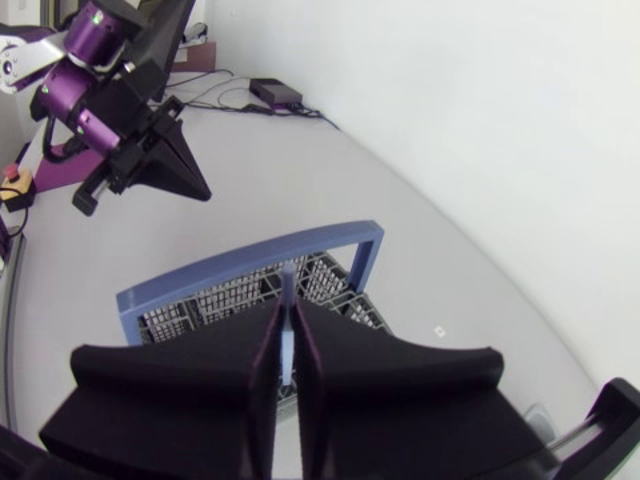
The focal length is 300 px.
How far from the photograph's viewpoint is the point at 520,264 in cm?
55.5

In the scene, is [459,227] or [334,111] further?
[334,111]

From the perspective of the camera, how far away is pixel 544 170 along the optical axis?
0.465 meters

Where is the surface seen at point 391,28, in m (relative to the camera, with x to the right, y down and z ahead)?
(0.208, -0.565, 0.660)

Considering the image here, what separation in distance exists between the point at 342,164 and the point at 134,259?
1.801ft

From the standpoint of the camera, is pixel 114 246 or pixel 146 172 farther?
pixel 114 246

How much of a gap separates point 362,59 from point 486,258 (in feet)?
2.143

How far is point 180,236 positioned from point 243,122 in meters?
0.532

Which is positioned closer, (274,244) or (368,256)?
(274,244)

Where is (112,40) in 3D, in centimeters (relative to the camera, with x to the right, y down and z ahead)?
(-16.7, -16.4, 16.5)

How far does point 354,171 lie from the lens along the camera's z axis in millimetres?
757

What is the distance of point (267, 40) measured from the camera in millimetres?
1203

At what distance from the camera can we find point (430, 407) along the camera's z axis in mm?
39

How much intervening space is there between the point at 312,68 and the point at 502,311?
987 millimetres

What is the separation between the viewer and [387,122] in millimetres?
789

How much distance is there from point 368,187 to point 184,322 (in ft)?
1.831

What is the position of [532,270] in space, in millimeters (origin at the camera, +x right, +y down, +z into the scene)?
(456, 69, 531)

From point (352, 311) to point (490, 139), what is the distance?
506 millimetres

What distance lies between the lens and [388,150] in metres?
0.813

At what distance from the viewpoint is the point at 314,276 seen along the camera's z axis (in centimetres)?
31.9

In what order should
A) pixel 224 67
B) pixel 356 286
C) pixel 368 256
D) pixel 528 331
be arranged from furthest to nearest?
pixel 224 67
pixel 528 331
pixel 356 286
pixel 368 256

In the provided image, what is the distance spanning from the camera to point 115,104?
0.587 feet

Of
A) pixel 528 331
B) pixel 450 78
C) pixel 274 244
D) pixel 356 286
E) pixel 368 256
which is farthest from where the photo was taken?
pixel 450 78
